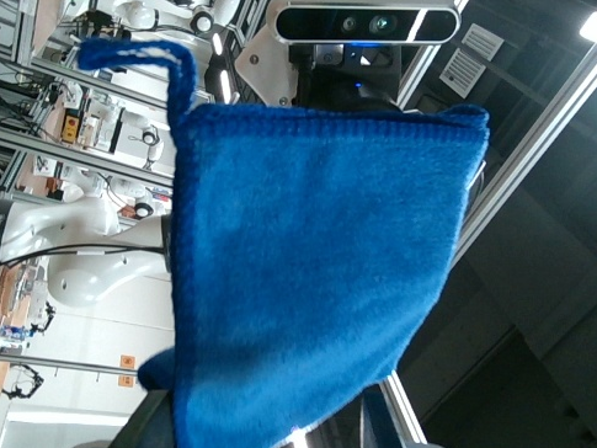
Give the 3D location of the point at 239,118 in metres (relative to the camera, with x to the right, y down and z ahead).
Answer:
(-0.016, -0.028, 0.128)

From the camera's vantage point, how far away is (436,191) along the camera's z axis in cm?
18.1

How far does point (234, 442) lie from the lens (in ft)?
0.526

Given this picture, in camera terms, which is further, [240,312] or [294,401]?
[294,401]

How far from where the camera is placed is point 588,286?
2.248m

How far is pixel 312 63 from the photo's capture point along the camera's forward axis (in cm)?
31.9

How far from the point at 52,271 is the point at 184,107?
2.352ft

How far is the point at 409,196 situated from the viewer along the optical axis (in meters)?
0.177

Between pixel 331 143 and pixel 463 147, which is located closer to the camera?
pixel 331 143

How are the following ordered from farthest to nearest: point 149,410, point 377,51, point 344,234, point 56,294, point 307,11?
point 56,294 > point 377,51 > point 307,11 > point 344,234 > point 149,410

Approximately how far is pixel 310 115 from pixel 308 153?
11 millimetres

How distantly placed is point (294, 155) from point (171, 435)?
0.096m

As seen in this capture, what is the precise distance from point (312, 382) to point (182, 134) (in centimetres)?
10.5

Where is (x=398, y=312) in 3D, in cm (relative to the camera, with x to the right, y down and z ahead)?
(4.0, 3.5, 18.8)

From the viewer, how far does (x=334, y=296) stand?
0.168 metres

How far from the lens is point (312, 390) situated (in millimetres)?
180

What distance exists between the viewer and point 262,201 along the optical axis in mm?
142

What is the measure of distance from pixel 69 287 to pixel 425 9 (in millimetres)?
655

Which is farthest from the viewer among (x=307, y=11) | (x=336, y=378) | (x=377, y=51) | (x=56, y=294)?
(x=56, y=294)

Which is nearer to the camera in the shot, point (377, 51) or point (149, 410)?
point (149, 410)

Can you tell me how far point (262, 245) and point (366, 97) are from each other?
7.68 inches

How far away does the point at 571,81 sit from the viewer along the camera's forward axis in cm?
94.5

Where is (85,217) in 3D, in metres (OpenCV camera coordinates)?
(-0.371, -0.011, 0.829)
